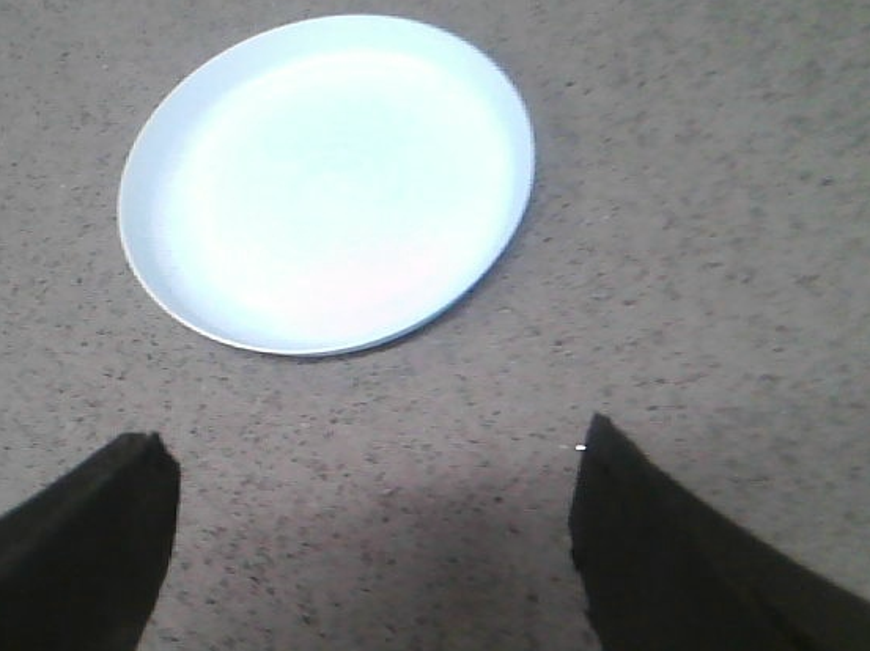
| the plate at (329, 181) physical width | 18 centimeters |
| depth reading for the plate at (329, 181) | 36 centimeters |
